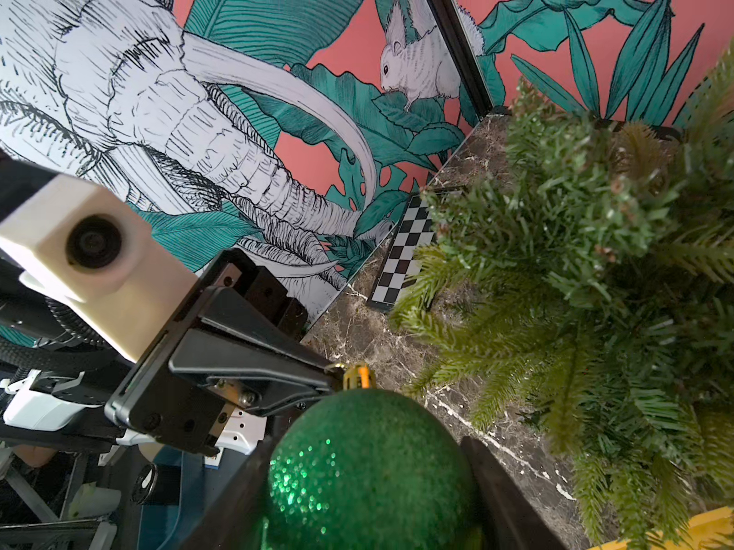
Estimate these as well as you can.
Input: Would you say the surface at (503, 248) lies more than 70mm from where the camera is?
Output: Yes.
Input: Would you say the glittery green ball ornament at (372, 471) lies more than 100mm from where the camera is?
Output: No.
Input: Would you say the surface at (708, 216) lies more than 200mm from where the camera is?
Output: No.
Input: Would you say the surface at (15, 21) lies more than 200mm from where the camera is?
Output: Yes.
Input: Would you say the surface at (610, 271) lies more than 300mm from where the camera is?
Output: No.
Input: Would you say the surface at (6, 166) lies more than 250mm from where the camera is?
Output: No.
